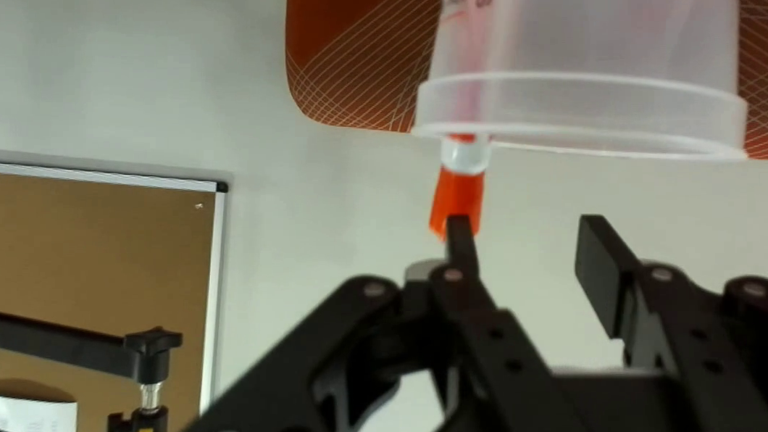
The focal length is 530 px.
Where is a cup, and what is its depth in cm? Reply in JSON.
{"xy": [610, 36], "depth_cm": 11.2}
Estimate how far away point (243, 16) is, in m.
1.028
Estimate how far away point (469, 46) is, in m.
0.128
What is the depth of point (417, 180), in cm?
102.8
